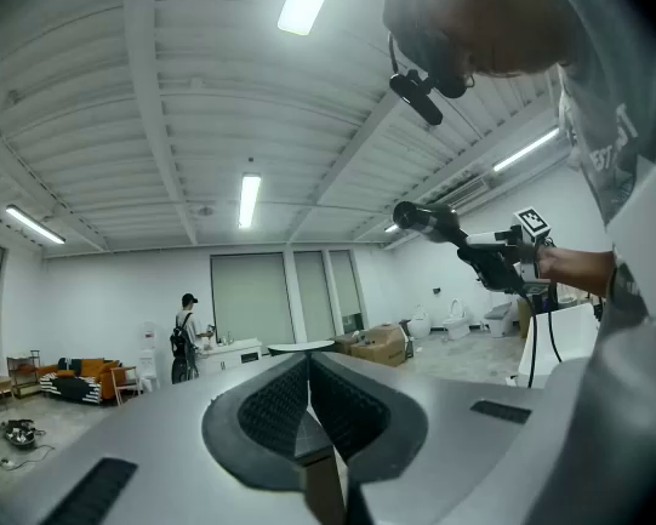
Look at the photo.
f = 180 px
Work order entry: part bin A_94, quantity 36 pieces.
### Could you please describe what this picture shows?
A wide-angle view past dark gripper jaws shows a white-walled room with a person close by on the right holding a black and grey handheld device, another person in a black cap standing further back, an orange sofa and some cardboard boxes.

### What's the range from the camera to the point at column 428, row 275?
4.57 m

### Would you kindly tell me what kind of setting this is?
A large white indoor room

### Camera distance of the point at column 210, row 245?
3.06 m

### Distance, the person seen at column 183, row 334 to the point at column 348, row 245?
4.16 m

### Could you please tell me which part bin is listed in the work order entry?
The part bin listed is A_94.

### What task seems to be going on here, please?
Someone appears to be operating a handheld gripper device, though the exact task isn't clear.

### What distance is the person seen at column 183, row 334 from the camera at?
1.85 m

